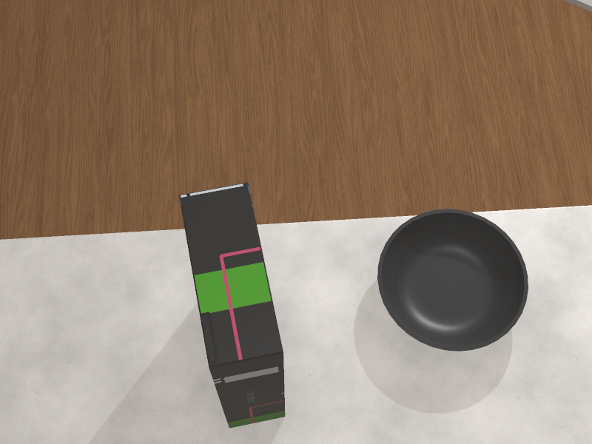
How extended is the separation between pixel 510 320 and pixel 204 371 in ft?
0.739

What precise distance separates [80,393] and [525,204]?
1137mm

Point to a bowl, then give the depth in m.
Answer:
(453, 280), 0.688 m

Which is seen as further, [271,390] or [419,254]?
[419,254]

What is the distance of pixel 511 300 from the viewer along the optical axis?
26.37 inches

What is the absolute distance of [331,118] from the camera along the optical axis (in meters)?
1.697

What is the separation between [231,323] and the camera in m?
0.494

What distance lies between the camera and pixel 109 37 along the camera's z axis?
5.791 ft

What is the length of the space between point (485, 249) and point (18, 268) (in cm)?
35.6

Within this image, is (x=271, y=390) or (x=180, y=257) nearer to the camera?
(x=271, y=390)

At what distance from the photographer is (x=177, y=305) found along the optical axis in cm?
68.3

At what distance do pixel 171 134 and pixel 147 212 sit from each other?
16.1cm

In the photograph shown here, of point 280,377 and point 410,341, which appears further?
point 410,341

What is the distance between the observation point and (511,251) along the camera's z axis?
67.8 centimetres

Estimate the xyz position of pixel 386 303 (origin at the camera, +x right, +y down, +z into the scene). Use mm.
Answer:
(66, 59, 658)

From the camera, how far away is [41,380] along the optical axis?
0.660 m

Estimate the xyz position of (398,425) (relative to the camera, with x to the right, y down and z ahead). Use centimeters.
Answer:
(7.3, 14.6, 64.9)

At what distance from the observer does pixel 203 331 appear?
49.2 centimetres
